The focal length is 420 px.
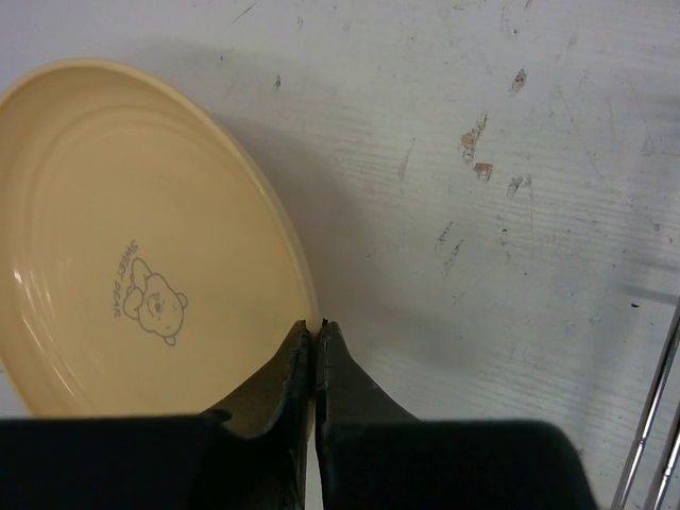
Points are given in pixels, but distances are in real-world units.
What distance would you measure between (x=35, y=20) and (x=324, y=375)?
10.77 inches

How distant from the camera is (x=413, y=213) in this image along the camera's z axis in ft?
0.609

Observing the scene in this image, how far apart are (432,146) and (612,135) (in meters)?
0.070

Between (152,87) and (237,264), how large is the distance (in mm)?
69

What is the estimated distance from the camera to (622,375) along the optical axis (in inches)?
6.66

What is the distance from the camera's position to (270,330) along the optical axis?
16.0 centimetres

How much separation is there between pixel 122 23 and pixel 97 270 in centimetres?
13.2

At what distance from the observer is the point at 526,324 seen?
0.177m

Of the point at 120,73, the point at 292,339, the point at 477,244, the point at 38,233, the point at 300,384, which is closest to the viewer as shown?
the point at 300,384

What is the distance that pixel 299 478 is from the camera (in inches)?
2.68

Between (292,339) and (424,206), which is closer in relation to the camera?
(292,339)

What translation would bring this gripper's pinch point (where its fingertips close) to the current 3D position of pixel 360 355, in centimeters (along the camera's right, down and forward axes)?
(1.5, 2.2, 5.1)

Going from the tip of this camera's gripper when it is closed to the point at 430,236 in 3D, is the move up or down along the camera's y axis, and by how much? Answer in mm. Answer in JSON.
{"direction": "up", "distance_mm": 34}

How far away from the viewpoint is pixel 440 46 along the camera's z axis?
176 millimetres

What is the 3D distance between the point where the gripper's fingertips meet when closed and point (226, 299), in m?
0.045

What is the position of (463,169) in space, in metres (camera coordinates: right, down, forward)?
(0.050, -0.038, 0.178)

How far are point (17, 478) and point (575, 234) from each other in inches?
7.24

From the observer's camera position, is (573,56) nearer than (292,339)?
No

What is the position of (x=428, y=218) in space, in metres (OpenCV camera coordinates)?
(0.036, -0.018, 0.184)

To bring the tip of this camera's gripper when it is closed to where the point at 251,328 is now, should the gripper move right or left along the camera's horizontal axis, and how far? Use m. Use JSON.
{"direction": "left", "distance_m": 0.030}

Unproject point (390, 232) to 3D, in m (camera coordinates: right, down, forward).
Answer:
(0.020, -0.012, 0.190)

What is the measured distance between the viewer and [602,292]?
0.168 metres

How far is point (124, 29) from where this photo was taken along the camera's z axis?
0.714ft

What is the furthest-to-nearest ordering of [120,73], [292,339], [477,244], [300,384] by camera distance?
[477,244] > [120,73] > [292,339] > [300,384]

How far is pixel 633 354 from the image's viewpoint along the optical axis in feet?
0.549

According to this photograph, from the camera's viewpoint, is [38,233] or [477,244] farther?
[38,233]

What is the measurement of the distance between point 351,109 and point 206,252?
90 millimetres
